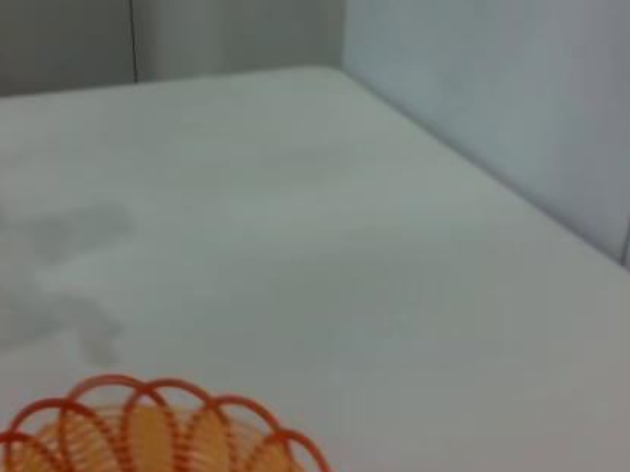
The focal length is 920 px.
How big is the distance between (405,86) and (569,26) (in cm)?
22.9

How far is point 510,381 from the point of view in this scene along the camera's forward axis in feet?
1.67

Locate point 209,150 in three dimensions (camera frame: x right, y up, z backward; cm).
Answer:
(-8.6, 7.0, -75.1)

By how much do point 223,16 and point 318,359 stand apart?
0.81 metres

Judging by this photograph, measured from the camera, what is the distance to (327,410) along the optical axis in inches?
18.70

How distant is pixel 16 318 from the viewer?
52.6cm

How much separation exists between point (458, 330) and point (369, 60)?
417 mm

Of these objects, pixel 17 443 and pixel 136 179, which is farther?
pixel 136 179

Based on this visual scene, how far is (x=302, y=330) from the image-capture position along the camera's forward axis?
53.6 centimetres

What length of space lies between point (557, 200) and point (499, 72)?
0.365 ft

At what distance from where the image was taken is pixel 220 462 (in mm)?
371

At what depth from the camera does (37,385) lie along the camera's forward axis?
47.5 cm

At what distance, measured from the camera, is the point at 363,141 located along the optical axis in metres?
0.79

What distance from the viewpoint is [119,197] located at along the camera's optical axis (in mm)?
666

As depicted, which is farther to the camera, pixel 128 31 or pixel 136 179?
pixel 128 31

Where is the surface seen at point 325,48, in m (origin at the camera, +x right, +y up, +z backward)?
(0.011, 0.199, -0.977)

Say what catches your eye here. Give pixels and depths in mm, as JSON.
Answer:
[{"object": "basket", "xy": [157, 460], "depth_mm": 377}]

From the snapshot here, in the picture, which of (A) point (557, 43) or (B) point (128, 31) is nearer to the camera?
(A) point (557, 43)
